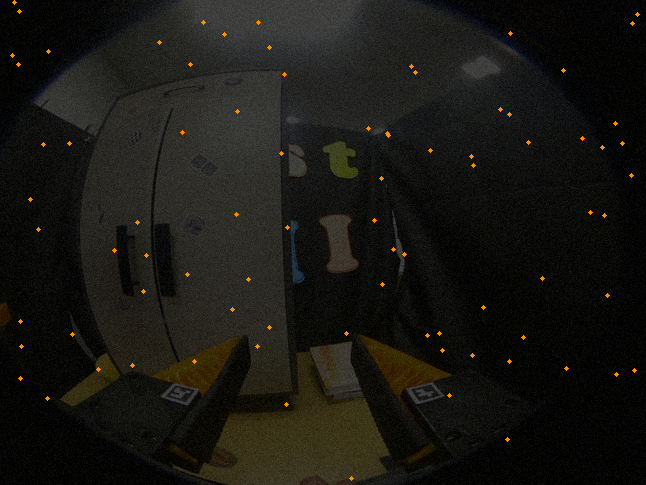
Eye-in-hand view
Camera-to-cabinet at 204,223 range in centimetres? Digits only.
32.1

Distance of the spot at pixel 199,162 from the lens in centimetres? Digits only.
31.3

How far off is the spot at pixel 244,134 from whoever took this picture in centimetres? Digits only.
34.4

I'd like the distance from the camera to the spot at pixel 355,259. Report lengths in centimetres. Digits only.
108.9

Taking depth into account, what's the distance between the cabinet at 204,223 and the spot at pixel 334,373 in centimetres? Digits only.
60.4

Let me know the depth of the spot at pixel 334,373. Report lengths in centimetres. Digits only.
55.2

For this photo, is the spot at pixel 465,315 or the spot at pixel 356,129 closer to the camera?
spot at pixel 465,315

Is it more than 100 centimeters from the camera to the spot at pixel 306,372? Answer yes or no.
No.

